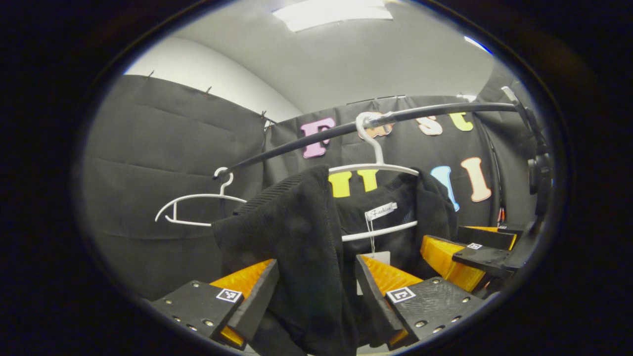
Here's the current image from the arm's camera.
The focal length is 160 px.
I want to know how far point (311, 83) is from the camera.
The distance between the lens and point (311, 83) is 2040 mm.
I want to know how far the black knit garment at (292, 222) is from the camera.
The distance between the lens and the black knit garment at (292, 222) is 152 mm.
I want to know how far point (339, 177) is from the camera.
The distance between the lens and point (339, 177) is 969 mm.
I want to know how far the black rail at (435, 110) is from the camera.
The distance between the lens and the black rail at (435, 110) is 178 mm.
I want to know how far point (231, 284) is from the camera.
The distance between the lens and point (231, 284) is 82 mm.
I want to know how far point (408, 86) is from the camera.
The distance between the lens and point (408, 86) is 1709 mm.
